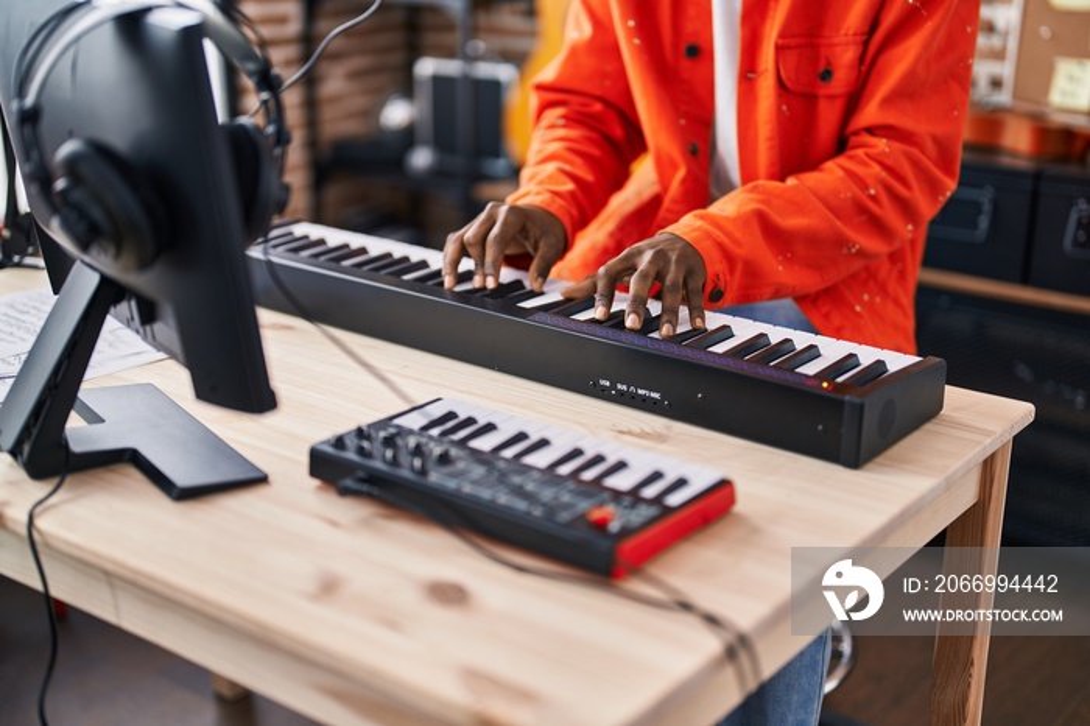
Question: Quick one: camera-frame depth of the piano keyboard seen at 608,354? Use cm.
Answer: approx. 305.2 centimetres

